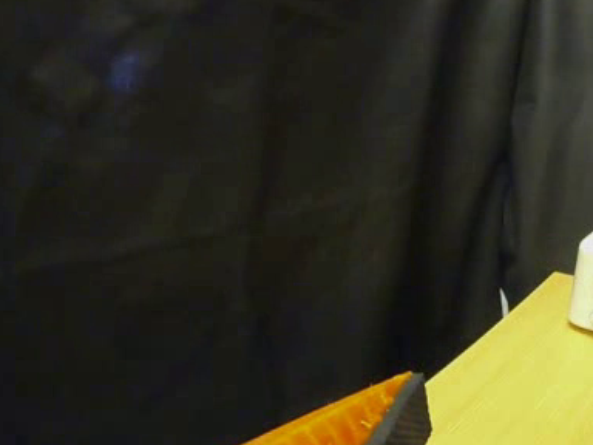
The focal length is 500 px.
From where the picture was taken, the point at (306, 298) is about 0.714 meters away.
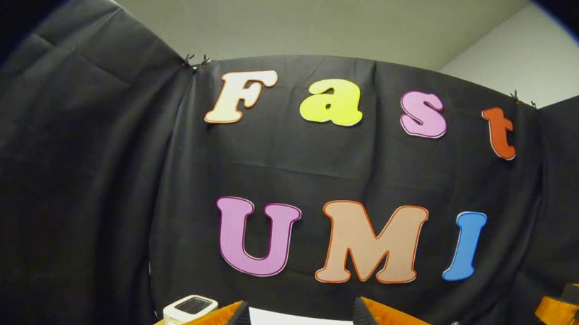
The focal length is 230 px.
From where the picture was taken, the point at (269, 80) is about 0.901 meters away.
